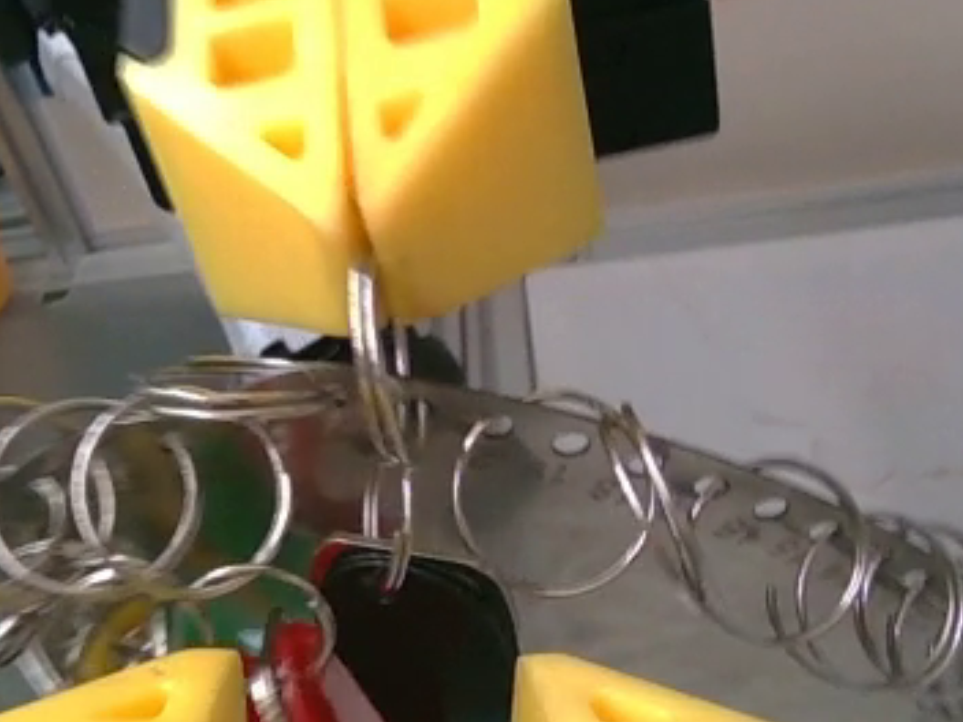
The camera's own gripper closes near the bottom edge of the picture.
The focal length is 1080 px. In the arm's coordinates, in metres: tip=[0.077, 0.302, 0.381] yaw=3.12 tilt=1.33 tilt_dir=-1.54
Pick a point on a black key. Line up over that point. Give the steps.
Black key: at (433, 660)
Spot straight below the gripper: below the image
Offset right in the image ~ 0.003 m
Offset up in the image ~ 0.014 m
Image right, in the arm's axes = (cos(yaw), sin(yaw)) = (cos(3.12), sin(3.12)) = (-1.000, 0.022)
Image up, in the arm's axes = (-sin(yaw), cos(yaw)) = (-0.022, -1.000)
Move = offset right * image right + offset up * image up = 0.003 * (-1.000, 0.022) + 0.014 * (-0.022, -1.000) = (-0.003, -0.014) m
New position = tip + move = (0.077, 0.302) + (-0.003, -0.014) = (0.074, 0.288) m
Distance to move = sqrt((-0.003)**2 + (-0.014)**2) = 0.014 m
Lined up to begin with (within 0.02 m)? 0.014 < 0.02, so yes
